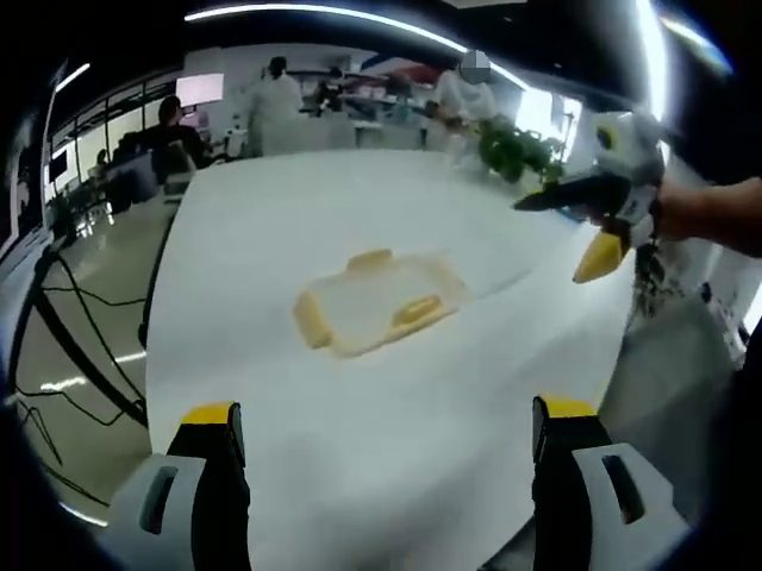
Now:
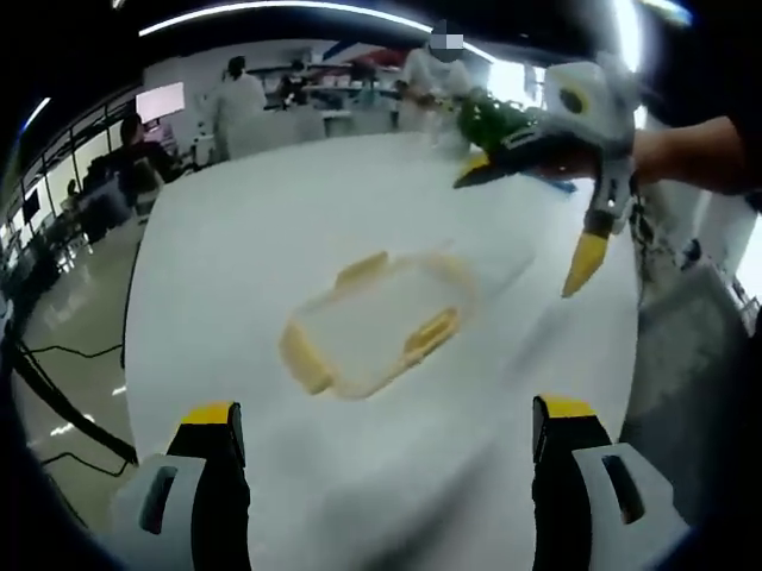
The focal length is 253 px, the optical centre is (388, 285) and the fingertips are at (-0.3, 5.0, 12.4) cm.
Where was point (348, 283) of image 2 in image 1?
[357, 269]
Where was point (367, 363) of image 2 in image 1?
[362, 330]
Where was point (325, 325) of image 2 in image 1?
[333, 297]
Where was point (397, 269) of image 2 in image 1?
[399, 265]
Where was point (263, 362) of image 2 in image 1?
[275, 323]
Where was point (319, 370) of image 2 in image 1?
[321, 328]
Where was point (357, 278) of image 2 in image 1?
[365, 266]
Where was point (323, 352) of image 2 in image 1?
[328, 317]
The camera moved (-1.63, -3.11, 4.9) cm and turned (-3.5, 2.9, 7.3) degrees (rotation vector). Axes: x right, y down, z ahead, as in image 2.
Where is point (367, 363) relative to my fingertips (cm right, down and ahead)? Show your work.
Same point in image 1: (362, 330)
Lens distortion: small
Without the rotation = (362, 330) rotated by (3.5, -2.9, -7.3) degrees = (354, 318)
Shift in y = 318 − 363 = -45 px
Pixels from centre = 318 − 285 = 33 px
Depth = (focal length × move down − pixels from centre × move ahead) ÷ shift = (253 × (-3.11) − 33 × 4.9) ÷ (-45) = (-786.83 − 161.7) ÷ (-45) = -948.53 ÷ (-45) = 21.1 cm
Right of the camera ≈ -1.8 cm
Down from the camera ≈ 6.7 cm
Offset = (right, down, depth) − fingertips = (-1.8, 6.7, 21.1) − (-0.3, 5.0, 12.4) = (-1.5, 1.7, 8.7) cm
Between the fingers? no
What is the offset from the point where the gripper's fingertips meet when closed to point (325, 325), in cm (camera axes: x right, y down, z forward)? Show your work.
Same point in image 1: (333, 297)
Lens distortion: small
Without the rotation = (333, 297) rotated by (3.5, -2.9, -7.3) degrees = (321, 289)
Shift in y = 289 − 325 = -36 px
Pixels from centre = 289 − 285 = 4 px
Depth = (focal length × move down − pixels from centre × move ahead) ÷ shift = (253 × (-3.11) − 4 × 4.9) ÷ (-36) = (-786.83 − 19.6) ÷ (-36) = -806.43 ÷ (-36) = 22.4 cm
Right of the camera = (x − centre x) × depth ÷ focal length = (325 − 388) × 22.4 ÷ 253 = -5.6 cm
Down from the camera = (y − centre y) × depth ÷ focal length = (325 − 285) × 22.4 ÷ 253 = 3.5 cm
Offset = (right, down, depth) − fingertips = (-5.6, 3.5, 22.4) − (-0.3, 5.0, 12.4) = (-5.3, -1.5, 10.0) cm
Between the fingers? no
